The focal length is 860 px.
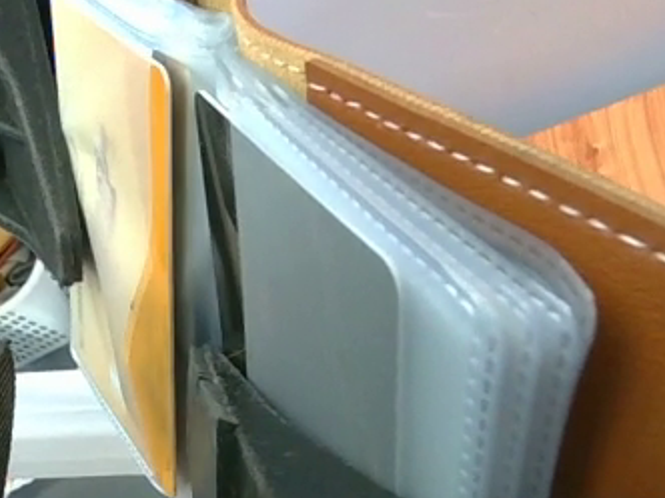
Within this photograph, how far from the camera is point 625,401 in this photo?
0.283 feet

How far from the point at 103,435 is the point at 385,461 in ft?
1.264

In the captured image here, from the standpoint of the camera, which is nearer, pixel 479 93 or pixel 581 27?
pixel 581 27

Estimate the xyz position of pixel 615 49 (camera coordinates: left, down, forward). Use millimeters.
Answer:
(-194, -142, 669)

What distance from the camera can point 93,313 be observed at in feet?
0.564

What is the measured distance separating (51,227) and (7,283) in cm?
78.9

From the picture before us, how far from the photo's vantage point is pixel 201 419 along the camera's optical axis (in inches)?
4.33

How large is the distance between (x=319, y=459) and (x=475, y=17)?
600mm

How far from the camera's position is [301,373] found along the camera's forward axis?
0.113 metres

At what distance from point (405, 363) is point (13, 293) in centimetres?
85.0

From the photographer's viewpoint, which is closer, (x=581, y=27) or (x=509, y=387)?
(x=509, y=387)

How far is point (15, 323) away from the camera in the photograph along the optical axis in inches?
31.37

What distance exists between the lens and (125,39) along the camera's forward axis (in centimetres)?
13.3

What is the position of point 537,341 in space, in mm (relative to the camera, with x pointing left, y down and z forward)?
(-17, 8, 82)

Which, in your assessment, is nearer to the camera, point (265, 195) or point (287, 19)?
point (265, 195)

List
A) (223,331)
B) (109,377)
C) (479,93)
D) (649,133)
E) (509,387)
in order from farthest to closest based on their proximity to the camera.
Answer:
(479,93), (649,133), (109,377), (223,331), (509,387)

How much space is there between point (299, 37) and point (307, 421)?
1.928 ft

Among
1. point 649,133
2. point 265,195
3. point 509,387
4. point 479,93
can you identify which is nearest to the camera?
point 509,387

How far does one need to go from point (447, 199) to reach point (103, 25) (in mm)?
72

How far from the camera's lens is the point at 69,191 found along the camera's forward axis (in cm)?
16.3

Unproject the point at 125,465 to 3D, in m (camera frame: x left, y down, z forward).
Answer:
(0.115, 0.121, 0.467)

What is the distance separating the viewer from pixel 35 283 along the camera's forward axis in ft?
2.561

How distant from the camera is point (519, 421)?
85 mm
